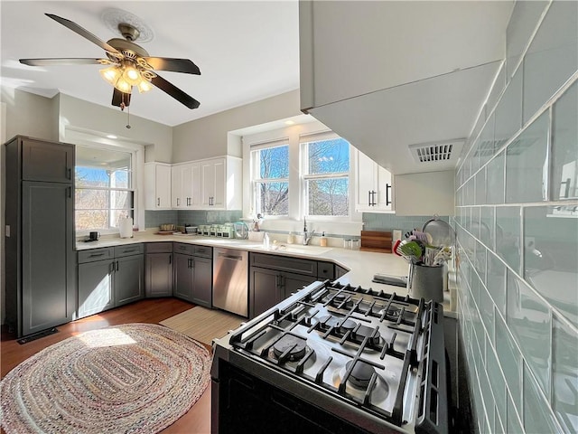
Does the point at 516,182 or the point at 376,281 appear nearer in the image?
the point at 516,182

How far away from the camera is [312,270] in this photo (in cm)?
239

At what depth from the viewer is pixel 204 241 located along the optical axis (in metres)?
3.36

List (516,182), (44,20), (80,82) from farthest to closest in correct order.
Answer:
1. (80,82)
2. (44,20)
3. (516,182)

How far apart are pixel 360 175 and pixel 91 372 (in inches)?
115

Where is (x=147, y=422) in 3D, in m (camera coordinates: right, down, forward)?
(-0.90, 1.32, 1.55)

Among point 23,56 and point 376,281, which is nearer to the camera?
point 376,281

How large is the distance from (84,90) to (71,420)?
11.3 ft

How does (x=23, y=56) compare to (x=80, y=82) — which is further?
(x=80, y=82)

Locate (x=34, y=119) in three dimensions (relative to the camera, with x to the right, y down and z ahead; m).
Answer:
(-3.17, -1.21, 3.01)

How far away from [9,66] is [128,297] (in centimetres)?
287

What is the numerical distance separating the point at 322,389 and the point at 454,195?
1427 millimetres

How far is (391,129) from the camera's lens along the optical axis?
0.72 m

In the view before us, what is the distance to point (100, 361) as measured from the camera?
2104 millimetres

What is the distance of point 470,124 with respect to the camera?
2.27 feet

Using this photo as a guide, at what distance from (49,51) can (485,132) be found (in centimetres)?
351

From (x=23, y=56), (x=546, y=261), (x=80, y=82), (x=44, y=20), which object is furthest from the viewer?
(x=80, y=82)

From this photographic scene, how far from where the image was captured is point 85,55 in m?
2.36

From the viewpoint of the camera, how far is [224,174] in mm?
3609

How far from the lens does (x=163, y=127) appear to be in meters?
4.20

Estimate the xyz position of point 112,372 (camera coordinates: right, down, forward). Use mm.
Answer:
(-1435, 1266, 1962)

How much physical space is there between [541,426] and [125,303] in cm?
407

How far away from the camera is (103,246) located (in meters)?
3.08
